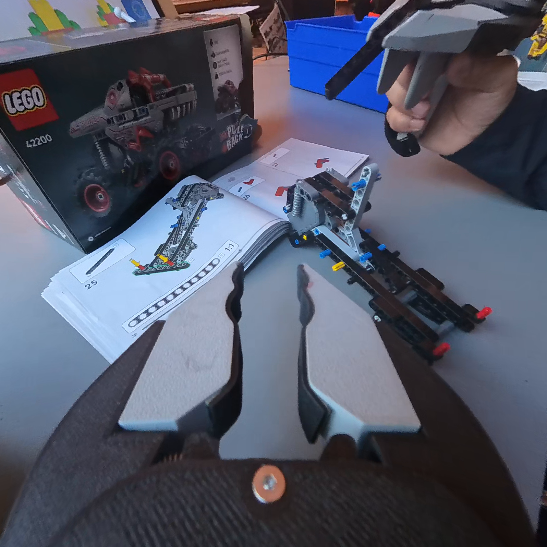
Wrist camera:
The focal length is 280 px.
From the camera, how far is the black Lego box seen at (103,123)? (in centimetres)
23.7 cm
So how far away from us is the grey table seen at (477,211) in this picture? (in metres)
0.304 m
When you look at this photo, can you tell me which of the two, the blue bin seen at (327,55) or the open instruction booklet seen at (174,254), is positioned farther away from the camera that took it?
the blue bin
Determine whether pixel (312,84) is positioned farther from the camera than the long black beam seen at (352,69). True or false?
true
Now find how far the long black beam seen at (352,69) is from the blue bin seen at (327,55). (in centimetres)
44.8 cm
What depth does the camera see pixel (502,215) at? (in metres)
0.299 m
